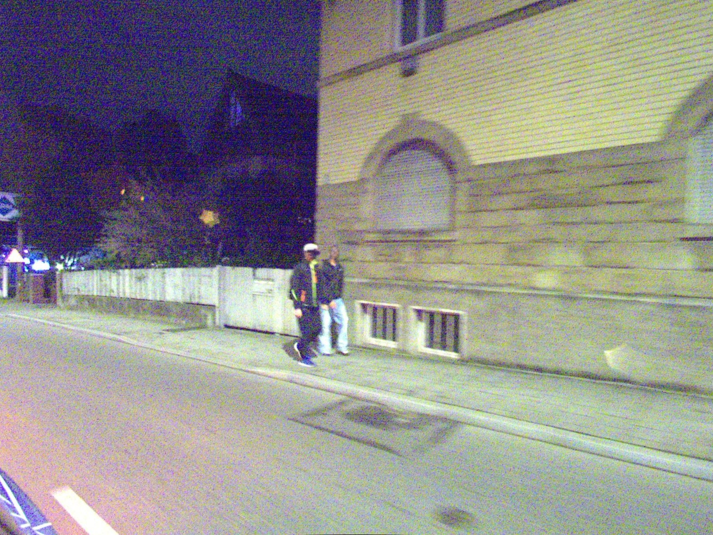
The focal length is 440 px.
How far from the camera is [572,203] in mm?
5760

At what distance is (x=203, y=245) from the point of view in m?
16.1

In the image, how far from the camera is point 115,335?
34.7ft

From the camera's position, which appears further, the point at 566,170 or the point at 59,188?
the point at 59,188

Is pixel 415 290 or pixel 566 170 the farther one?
pixel 415 290

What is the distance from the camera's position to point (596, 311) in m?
5.48

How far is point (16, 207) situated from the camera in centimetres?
2717

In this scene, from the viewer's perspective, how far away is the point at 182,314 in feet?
39.9

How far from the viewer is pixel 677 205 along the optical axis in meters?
4.98

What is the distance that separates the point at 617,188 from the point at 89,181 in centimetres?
2825

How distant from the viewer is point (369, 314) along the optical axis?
27.0 ft

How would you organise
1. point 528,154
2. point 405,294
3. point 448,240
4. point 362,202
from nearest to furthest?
point 528,154 < point 448,240 < point 405,294 < point 362,202

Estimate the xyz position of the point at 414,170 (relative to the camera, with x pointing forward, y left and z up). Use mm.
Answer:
(7628, -1004, 1611)

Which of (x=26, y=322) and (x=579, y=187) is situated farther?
(x=26, y=322)

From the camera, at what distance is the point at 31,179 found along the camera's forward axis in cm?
2491

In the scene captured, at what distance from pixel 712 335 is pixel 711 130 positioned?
7.26 feet

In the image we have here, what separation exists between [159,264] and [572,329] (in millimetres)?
11950

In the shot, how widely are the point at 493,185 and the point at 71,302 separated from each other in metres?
18.4

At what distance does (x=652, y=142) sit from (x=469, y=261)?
2664 millimetres

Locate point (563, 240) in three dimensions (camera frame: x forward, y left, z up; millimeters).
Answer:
(5880, -2749, 351)

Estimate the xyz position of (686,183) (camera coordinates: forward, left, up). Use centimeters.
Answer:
(496, -370, 92)

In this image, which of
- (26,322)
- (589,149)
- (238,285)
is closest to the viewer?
(589,149)

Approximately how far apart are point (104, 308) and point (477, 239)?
14.5 m
